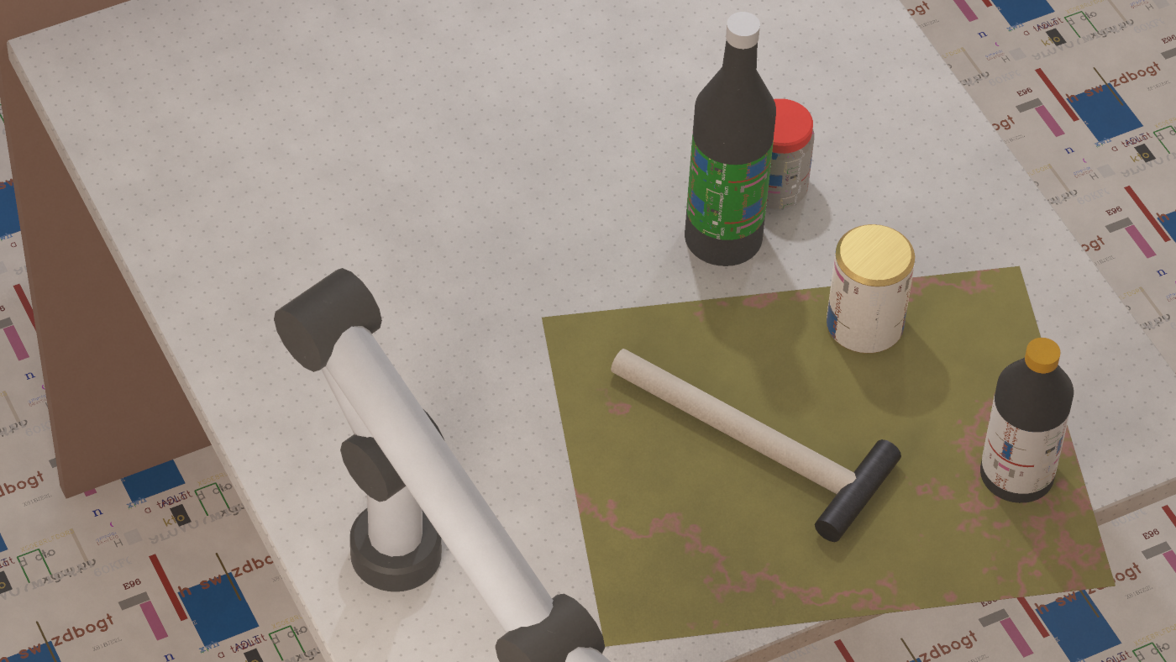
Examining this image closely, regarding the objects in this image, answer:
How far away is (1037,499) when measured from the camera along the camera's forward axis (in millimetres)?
3228

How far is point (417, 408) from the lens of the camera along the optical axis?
2.967m

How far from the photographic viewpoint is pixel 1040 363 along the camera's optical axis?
10.146 feet

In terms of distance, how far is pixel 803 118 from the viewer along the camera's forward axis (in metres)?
3.376

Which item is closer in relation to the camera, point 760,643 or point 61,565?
point 760,643

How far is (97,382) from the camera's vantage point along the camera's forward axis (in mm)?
4024

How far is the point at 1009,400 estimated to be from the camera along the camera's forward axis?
3.129m

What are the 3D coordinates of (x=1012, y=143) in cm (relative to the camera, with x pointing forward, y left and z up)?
(455.0, -55.0, 24.3)

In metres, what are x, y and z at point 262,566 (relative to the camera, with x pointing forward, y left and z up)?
(4.112, 0.381, -0.276)

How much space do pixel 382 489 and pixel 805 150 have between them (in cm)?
61.1

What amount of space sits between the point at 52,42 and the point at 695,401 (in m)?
0.784

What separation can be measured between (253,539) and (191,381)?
2.869 ft

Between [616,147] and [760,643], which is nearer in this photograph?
[760,643]

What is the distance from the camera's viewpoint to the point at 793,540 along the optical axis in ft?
10.473

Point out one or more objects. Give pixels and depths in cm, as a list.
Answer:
- can [870, 288]: 324.5 cm
- bottle [1027, 425]: 313.2 cm

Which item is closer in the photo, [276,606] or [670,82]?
[670,82]

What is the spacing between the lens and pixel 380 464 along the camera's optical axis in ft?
9.844

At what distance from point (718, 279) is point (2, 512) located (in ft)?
3.783
